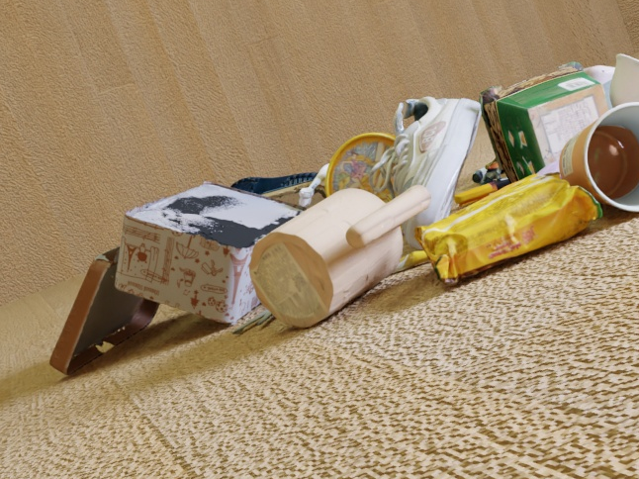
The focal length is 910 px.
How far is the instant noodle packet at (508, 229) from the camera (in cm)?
68.2
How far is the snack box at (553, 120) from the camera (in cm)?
90.2
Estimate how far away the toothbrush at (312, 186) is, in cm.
103.4
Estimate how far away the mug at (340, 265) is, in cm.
71.5
